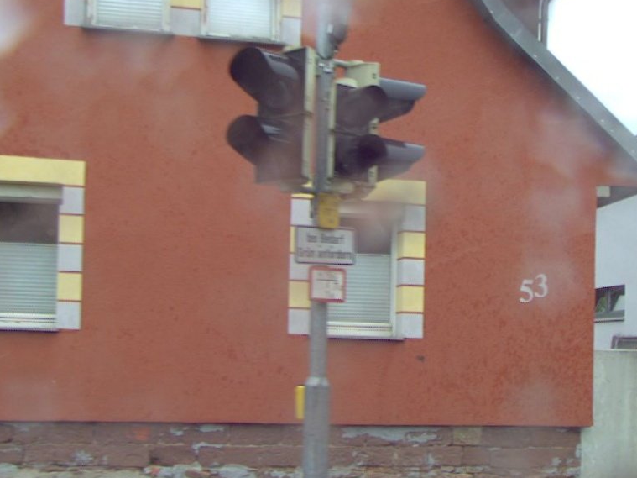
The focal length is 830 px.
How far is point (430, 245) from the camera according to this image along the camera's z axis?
766 cm

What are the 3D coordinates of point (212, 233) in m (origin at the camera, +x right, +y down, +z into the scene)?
(-0.93, -0.04, 7.25)

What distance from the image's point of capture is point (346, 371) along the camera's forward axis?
7412 mm

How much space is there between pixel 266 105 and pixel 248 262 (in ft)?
8.35

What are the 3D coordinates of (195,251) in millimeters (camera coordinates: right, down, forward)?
(-1075, 110, 7225)

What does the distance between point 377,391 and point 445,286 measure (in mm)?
1121

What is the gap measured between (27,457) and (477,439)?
159 inches

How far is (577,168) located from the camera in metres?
7.96

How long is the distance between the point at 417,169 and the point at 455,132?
49 cm

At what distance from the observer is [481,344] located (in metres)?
7.63

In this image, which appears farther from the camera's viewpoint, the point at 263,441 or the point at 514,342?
the point at 514,342

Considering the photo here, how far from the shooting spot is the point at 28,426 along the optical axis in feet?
22.5

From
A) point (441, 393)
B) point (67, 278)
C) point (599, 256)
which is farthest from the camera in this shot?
point (599, 256)

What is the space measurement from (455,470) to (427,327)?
1.30 m

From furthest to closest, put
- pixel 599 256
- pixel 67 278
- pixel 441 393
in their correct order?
pixel 599 256, pixel 441 393, pixel 67 278

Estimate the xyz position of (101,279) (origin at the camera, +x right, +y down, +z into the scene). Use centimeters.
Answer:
(-187, 34, 707)

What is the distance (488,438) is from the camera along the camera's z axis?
7.61m

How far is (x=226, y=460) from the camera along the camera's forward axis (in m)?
7.10

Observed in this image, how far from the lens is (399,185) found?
764 cm

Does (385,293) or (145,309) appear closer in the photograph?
(145,309)

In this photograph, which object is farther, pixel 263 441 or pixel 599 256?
pixel 599 256

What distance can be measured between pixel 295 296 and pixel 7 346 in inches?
98.5

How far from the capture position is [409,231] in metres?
7.63
